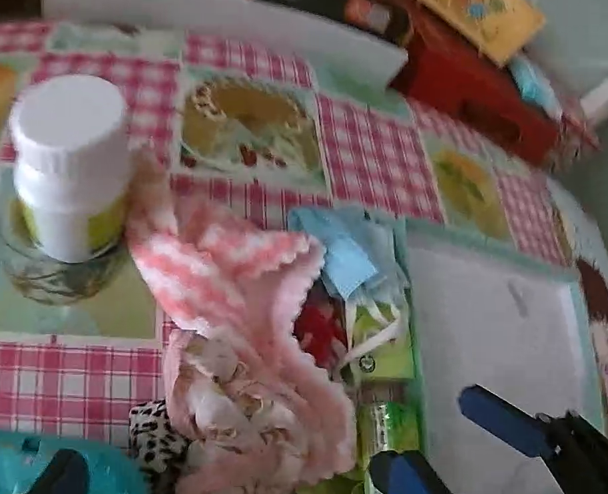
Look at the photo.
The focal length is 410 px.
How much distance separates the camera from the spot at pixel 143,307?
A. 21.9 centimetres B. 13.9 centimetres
A.
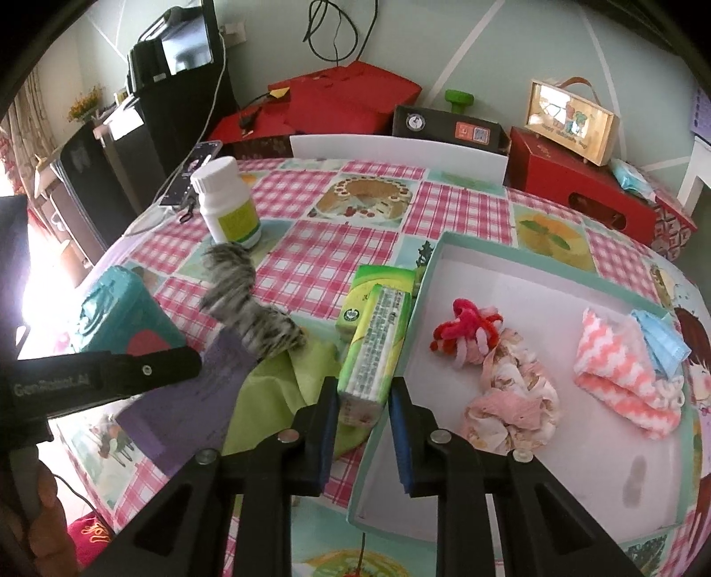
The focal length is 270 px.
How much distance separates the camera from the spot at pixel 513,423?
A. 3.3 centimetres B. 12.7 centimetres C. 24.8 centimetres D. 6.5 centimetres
B.
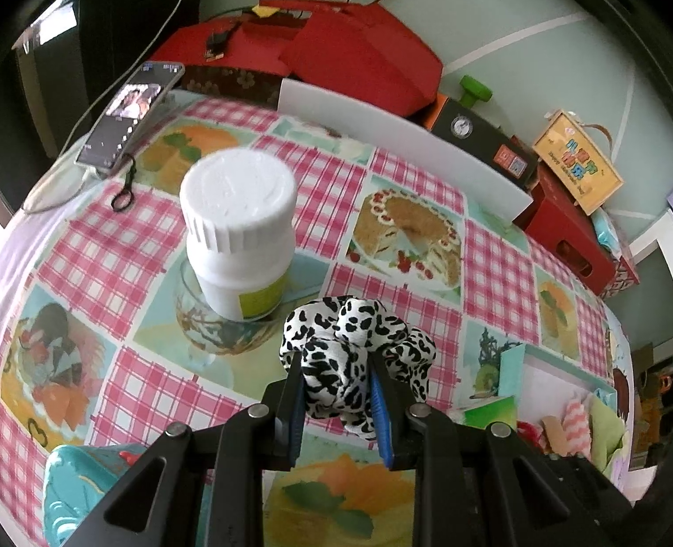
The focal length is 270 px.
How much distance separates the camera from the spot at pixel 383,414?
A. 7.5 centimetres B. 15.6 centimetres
A.
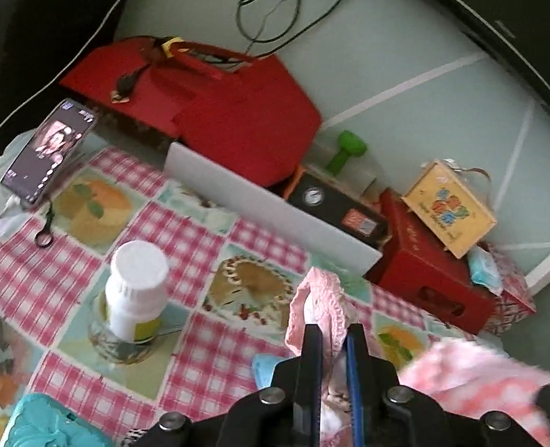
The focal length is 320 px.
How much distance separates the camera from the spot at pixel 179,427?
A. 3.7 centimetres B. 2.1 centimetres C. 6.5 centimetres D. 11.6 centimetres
C.
